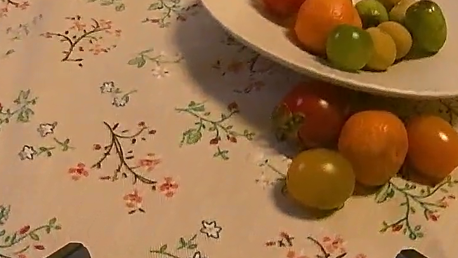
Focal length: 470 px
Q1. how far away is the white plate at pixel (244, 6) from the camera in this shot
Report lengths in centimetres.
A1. 30.0 cm

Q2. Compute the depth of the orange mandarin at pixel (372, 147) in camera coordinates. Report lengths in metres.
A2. 0.213 m

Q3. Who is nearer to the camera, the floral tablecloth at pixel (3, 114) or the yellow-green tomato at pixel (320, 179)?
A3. The yellow-green tomato

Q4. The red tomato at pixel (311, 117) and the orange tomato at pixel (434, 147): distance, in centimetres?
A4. 6.5 cm

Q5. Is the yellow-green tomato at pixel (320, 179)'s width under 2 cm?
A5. No

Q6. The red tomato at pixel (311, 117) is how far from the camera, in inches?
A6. 9.0 in

